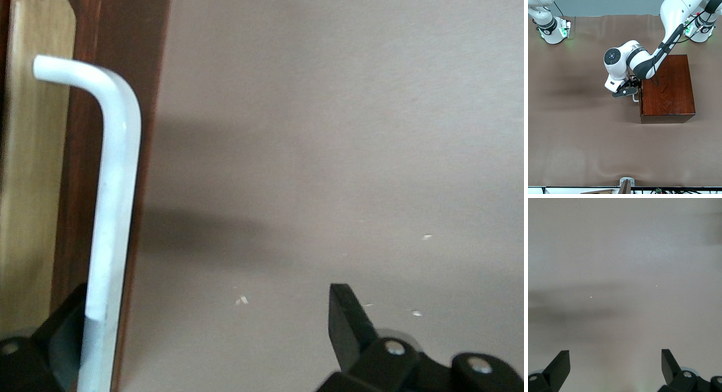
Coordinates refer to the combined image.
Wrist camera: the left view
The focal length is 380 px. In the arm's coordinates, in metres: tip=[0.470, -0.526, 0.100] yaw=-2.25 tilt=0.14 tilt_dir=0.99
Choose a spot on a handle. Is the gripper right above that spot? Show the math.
Handle: pixel (114, 215)
Going straight down, the gripper lands at: (247, 230)
Gap right in the picture ≈ -0.022 m
Gap up in the picture ≈ 0.050 m
Picture right, in the arm's axes = (cos(yaw), sin(yaw)) = (cos(-2.25), sin(-2.25)) = (-0.628, -0.778)
Picture up, in the arm's axes = (-sin(yaw), cos(yaw)) = (0.778, -0.628)
Move = gap right × picture right + gap up × picture up = -0.022 × (-0.628, -0.778) + 0.050 × (0.778, -0.628) = (0.053, -0.014) m
New position = tip + move = (0.470, -0.526) + (0.053, -0.014) = (0.523, -0.540) m
Distance to move = √(0.053² + (-0.014)²) = 0.055 m
Lined up (within 0.02 m)? 0.055 ≥ 0.02, so no
